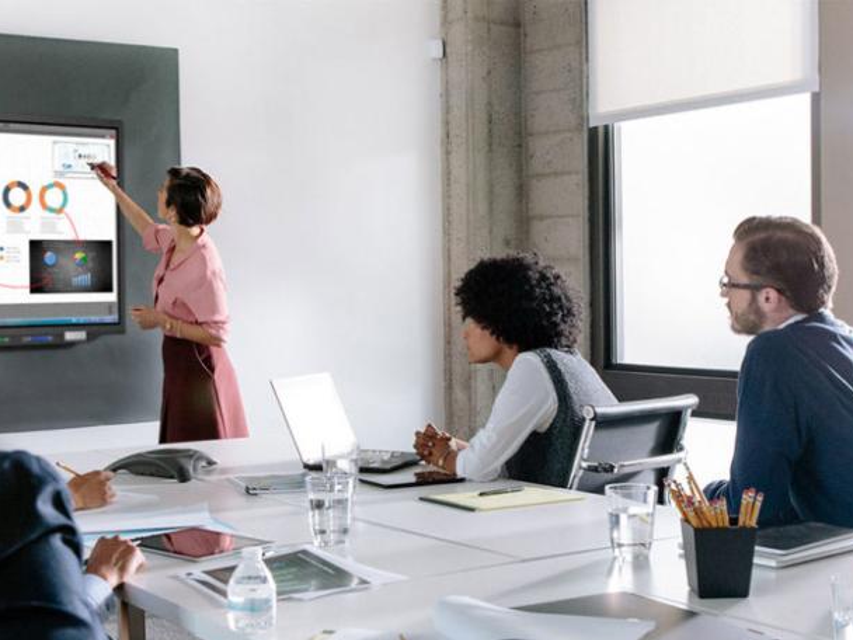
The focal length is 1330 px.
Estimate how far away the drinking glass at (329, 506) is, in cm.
242.8
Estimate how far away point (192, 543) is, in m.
2.37
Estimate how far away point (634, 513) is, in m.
2.23
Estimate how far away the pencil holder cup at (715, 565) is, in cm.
190.0
